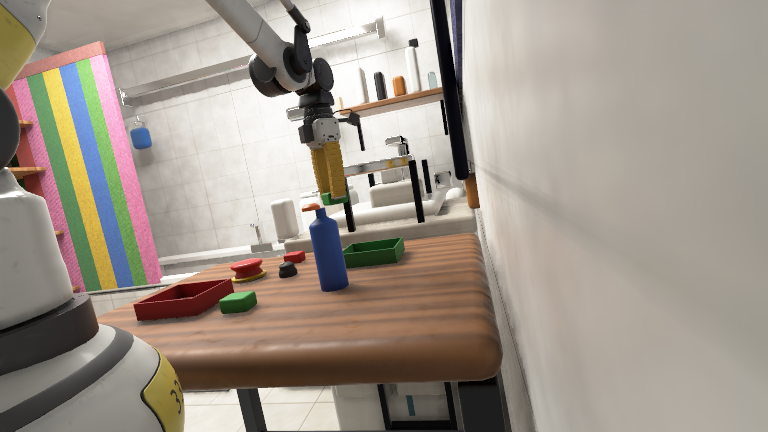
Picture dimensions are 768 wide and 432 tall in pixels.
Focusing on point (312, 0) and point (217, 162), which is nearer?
point (312, 0)

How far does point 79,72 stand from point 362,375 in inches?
121.41

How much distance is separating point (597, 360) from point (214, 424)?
2038 millimetres

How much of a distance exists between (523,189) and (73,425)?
1.156 ft

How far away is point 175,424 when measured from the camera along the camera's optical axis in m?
0.338

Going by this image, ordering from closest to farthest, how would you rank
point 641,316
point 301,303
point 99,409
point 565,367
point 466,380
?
1. point 641,316
2. point 565,367
3. point 99,409
4. point 466,380
5. point 301,303

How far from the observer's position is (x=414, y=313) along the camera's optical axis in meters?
0.529

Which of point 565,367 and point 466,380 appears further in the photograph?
point 466,380

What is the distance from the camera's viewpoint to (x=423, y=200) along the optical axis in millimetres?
1337

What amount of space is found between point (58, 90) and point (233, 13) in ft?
9.384

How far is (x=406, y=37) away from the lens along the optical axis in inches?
118.06

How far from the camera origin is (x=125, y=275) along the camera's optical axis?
2.647m

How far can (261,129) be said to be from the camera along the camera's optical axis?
3.392 metres

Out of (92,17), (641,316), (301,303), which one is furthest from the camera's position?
(92,17)

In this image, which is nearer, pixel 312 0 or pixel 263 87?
pixel 263 87

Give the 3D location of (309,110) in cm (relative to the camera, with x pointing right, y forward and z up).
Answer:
(-15.7, 76.7, 22.2)

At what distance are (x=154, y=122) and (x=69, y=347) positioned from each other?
13.177 ft

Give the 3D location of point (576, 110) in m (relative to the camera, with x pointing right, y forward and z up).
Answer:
(0.057, 0.108, 0.031)

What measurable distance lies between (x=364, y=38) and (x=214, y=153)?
178.6 cm

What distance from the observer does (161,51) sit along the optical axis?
3.483 metres

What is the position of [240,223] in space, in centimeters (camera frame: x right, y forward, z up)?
(-141.4, 359.2, -7.4)

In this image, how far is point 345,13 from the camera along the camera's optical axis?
307.1cm

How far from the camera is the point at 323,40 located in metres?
2.965
